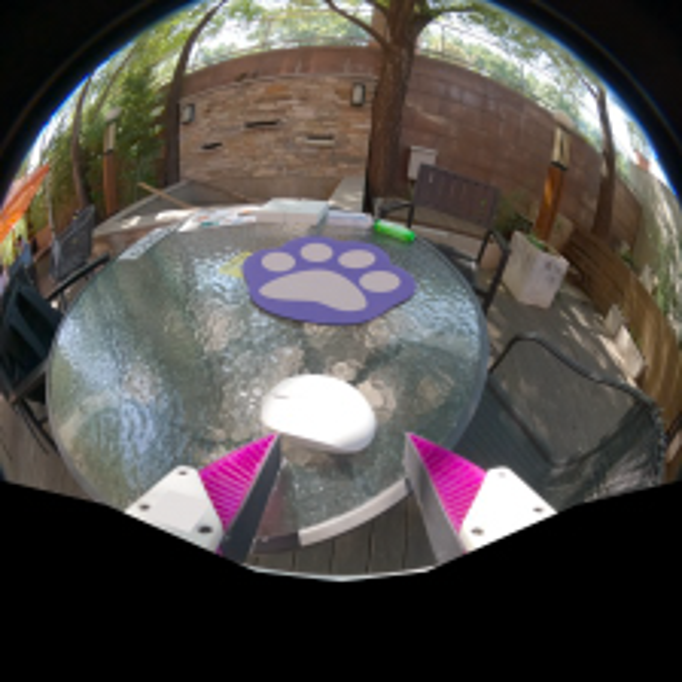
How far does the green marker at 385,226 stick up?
~2.2 centimeters
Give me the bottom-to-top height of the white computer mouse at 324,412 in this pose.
~3.0 centimeters
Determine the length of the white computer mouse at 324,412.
~8.8 centimeters
